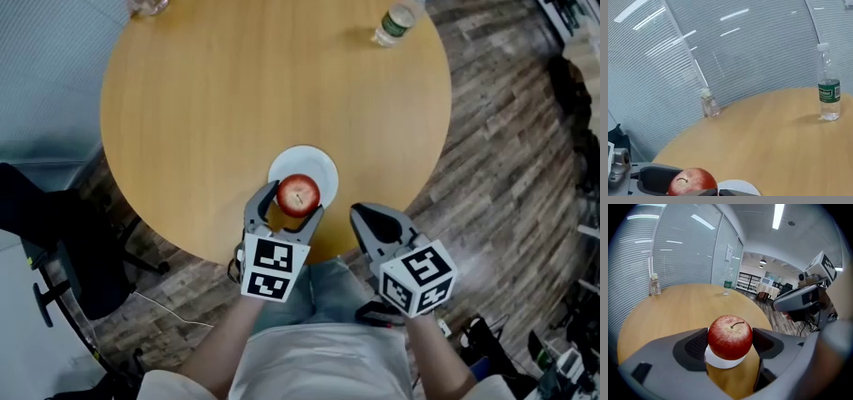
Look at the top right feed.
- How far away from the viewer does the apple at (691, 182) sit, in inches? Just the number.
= 5.7
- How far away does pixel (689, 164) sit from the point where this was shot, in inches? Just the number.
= 15.7
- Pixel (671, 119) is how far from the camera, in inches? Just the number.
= 41.0
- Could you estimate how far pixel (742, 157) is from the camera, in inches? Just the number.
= 13.4
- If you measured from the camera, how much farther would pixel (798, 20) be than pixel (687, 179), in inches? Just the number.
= 31.8
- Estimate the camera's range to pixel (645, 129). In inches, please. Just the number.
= 41.0
